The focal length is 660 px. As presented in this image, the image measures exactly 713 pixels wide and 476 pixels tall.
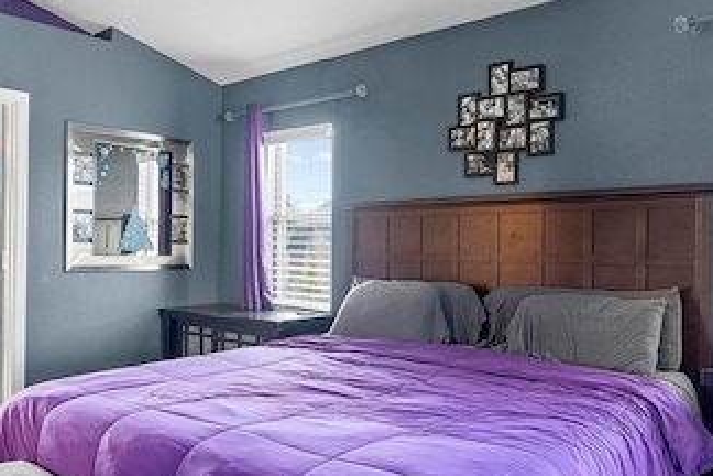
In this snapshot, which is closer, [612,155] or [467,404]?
[467,404]

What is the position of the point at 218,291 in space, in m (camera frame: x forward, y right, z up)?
(5.37, -1.13, -0.45)

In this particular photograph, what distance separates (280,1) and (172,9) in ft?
2.52

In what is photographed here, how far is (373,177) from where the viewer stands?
4.41 m

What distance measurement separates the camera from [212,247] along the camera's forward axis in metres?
5.32

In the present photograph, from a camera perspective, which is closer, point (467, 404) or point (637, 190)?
point (467, 404)

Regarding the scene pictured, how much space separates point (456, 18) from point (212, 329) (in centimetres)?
261

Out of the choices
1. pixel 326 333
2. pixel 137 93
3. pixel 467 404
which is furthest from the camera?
pixel 137 93

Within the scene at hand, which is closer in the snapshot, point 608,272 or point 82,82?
point 608,272

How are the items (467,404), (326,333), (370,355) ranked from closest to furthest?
(467,404)
(370,355)
(326,333)

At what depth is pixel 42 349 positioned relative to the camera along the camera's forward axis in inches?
170

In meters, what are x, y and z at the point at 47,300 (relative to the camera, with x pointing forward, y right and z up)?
(4.36, -2.07, -0.42)

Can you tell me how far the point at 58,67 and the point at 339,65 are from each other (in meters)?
1.89

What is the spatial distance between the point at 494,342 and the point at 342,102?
6.70 feet

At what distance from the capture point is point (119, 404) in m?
2.18

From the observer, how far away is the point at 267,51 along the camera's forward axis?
4.76 m

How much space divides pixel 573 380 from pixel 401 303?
125cm

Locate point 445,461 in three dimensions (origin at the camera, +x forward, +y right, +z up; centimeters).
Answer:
(164, 22, -56)

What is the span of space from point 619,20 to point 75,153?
3490mm

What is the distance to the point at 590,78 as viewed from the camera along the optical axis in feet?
11.4

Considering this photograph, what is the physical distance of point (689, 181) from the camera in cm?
314

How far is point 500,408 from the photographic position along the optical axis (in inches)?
85.1

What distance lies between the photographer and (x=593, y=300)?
307 centimetres
